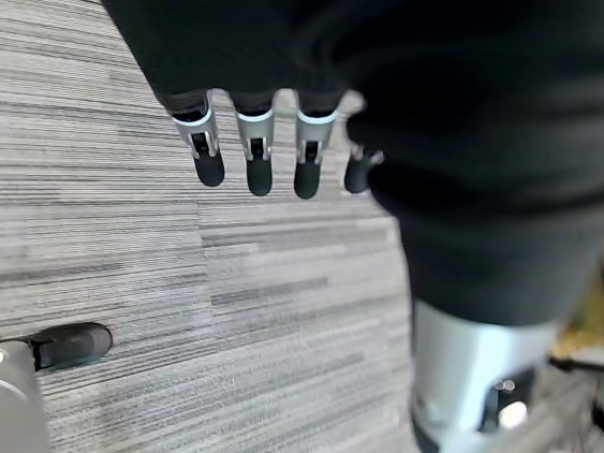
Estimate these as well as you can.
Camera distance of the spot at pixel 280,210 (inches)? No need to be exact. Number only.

28

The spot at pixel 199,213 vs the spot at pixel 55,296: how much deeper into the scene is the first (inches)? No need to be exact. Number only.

5

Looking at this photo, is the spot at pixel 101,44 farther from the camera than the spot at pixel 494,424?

Yes.

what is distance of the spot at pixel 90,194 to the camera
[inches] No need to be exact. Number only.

21

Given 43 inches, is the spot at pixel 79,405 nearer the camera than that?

Yes.

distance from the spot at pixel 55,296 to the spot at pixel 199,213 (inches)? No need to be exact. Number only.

10

